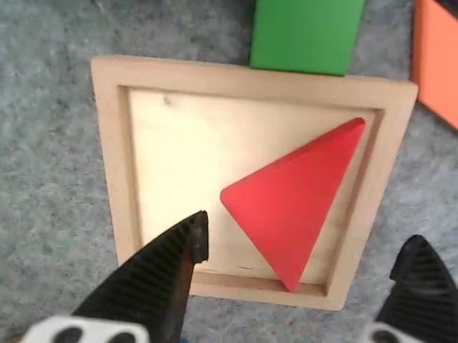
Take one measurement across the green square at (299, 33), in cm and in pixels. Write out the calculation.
True span ≈ 3.6 cm
Edges: (252, 29), (355, 38)
Span in pixels = √((355 − 252)² + (38 − 29)²) = 103 px
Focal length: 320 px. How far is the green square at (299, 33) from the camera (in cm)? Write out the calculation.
Depth = focal length × true span / span in pixels = 320 × 3.6 / 103 = 11.2 cm
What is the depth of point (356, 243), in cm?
15.3
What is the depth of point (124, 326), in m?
0.071
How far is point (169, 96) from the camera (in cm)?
13.2
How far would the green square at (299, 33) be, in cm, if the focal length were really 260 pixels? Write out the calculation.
Depth = focal length × true span / span in pixels = 260 × 3.6 / 103 = 9.1 cm
